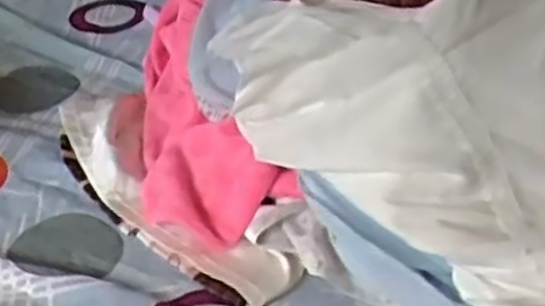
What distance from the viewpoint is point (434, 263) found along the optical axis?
2.152 ft

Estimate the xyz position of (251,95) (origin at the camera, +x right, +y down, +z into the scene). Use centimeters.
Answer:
(-1.7, -4.5, 70.2)

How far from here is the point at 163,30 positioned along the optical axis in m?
0.84

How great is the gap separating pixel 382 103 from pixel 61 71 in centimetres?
40.6

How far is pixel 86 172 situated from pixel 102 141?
0.03m

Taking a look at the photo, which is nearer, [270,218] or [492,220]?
[492,220]

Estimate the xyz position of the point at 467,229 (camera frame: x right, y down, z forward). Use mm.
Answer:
(133, 54, 636)

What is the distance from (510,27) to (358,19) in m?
0.11

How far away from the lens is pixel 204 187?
0.73 meters

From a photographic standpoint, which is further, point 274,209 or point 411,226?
point 274,209

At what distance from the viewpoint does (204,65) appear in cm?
77.1

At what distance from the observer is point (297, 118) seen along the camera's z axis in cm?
67.6

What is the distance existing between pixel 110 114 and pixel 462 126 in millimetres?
309

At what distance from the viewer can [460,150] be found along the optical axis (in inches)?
25.70

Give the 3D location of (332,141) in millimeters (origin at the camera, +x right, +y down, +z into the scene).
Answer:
(43, -8, 658)

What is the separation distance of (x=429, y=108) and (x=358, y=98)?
50mm

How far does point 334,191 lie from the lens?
2.233 feet

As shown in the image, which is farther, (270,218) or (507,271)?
(270,218)

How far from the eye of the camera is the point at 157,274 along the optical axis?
707 mm

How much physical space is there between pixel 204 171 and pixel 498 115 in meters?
0.24

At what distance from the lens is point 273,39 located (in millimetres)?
679
